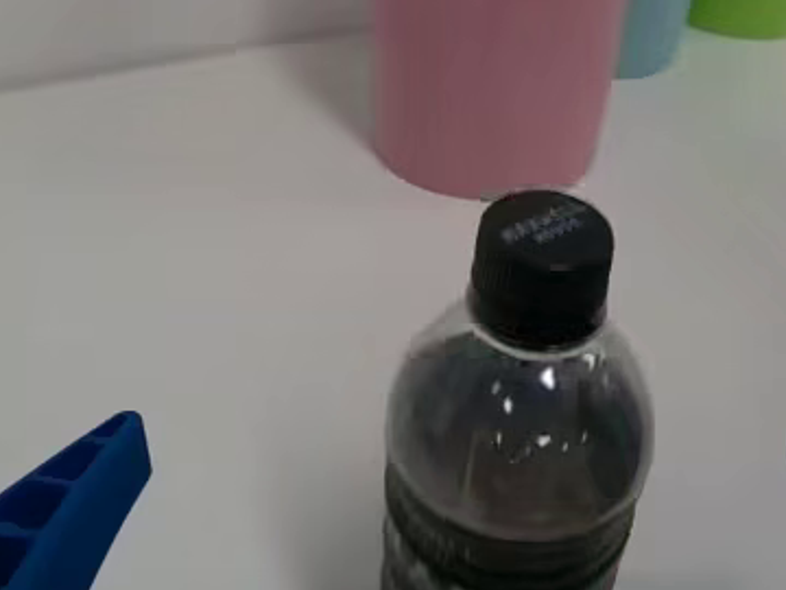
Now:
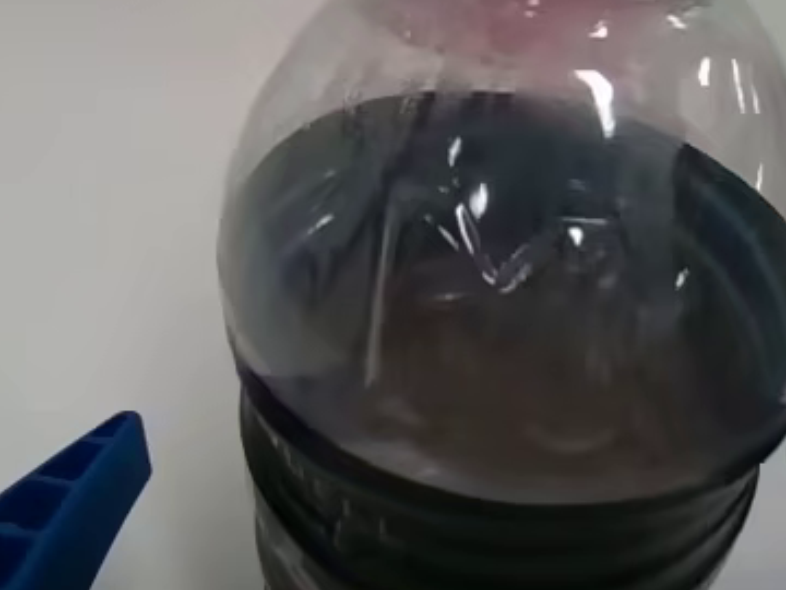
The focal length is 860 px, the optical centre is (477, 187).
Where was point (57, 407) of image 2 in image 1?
[213, 491]
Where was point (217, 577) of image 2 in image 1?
out of view
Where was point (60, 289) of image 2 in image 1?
[197, 407]
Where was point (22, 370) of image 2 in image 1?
[184, 466]
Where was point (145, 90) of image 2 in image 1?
[226, 243]
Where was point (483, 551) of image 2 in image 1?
[508, 560]
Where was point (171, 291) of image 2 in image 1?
[273, 405]
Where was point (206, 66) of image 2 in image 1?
[268, 220]
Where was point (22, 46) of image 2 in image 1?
[127, 208]
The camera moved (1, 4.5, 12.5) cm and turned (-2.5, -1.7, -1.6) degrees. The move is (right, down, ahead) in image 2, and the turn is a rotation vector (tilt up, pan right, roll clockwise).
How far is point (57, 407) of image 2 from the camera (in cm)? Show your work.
In image 1: (213, 491)
Lens distortion: small
With the camera's turn undone = (213, 491) rotated by (2.5, 1.7, 1.6) degrees = (237, 440)
Parallax in x = 237 − 57 = 180 px
Pixels from centre = 237 − 477 = -240 px
Depth = (focal length × move right − pixels from centre × move ahead) / parallax = (860 × 1 − (-240) × 12.5) / 180 = (860 − (-3000)) / 180 = 3860 / 180 = 21.4 cm
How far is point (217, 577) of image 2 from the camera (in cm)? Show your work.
In image 1: out of view, so can't triangulate
Depth by eye ≈ 18.7 cm
